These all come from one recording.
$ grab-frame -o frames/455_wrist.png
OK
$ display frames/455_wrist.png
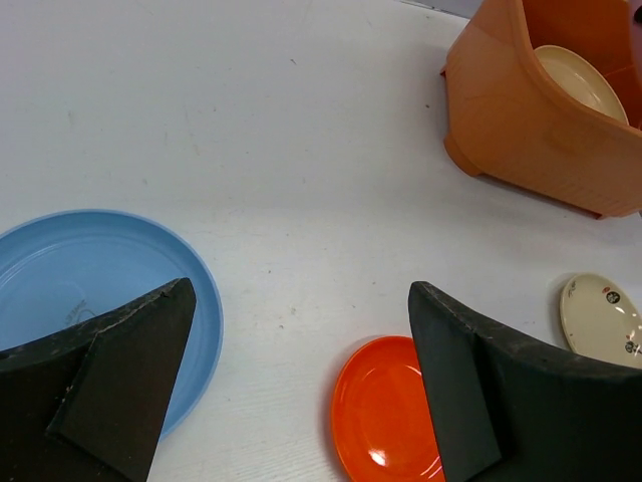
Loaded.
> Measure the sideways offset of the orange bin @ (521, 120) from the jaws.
23.6 cm to the right
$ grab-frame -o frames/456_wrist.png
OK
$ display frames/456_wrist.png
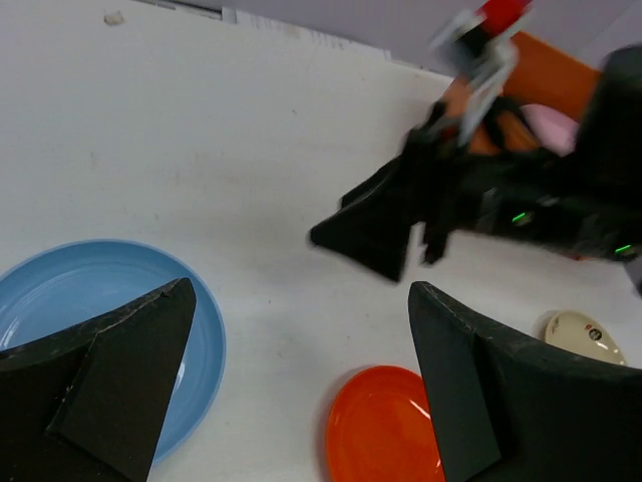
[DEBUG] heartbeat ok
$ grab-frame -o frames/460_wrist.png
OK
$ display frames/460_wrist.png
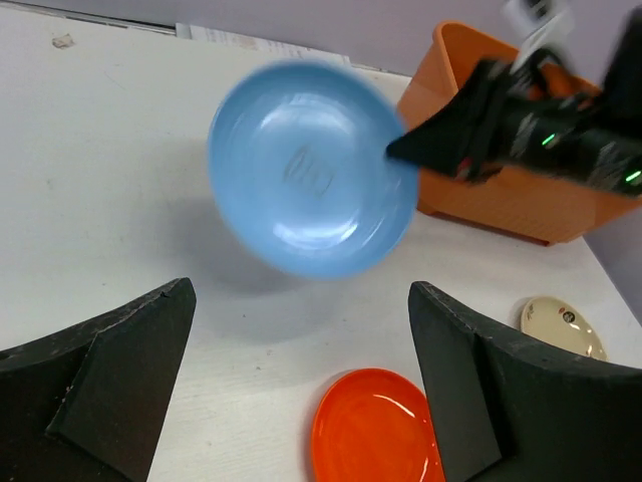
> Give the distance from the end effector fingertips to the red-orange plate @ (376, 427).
30.8 cm
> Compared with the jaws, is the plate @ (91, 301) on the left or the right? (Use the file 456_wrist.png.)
Left
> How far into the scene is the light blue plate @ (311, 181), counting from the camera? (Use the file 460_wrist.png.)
37.4 cm
